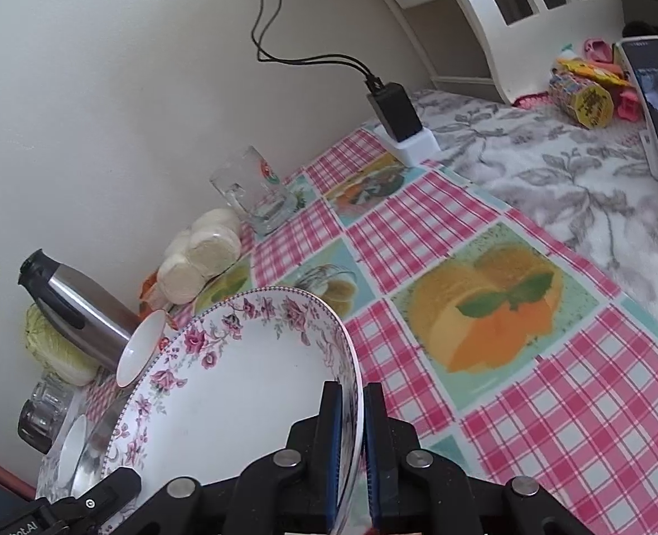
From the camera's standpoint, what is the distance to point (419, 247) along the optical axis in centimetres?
29.5

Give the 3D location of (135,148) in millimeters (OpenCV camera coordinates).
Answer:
(-378, -240, 567)

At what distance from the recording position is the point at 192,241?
0.480 metres

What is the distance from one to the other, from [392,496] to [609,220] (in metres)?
0.250

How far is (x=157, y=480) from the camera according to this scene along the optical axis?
0.158 metres

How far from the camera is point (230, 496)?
66mm

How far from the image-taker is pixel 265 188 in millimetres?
473

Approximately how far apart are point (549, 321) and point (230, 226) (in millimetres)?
450

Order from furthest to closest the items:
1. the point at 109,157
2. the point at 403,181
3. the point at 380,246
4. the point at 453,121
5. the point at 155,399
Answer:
the point at 109,157
the point at 453,121
the point at 403,181
the point at 380,246
the point at 155,399

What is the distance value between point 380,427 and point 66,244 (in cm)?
80.4

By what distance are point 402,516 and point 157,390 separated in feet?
0.622

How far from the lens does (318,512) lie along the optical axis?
60 millimetres

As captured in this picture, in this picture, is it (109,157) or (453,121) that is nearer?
(453,121)

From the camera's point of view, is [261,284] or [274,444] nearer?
[274,444]

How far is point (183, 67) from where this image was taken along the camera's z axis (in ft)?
1.698

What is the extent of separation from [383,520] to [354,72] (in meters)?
0.696

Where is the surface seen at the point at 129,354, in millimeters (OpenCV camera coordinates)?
(-271, 110, 396)

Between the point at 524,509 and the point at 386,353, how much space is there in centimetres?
18.9

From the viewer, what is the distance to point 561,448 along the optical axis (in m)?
0.126

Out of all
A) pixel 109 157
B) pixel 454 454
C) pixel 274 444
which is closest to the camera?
pixel 274 444

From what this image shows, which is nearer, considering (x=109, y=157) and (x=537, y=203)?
(x=537, y=203)

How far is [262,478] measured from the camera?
0.067 meters

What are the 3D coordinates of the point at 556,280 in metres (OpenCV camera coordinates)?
(0.151, 0.006, 0.193)
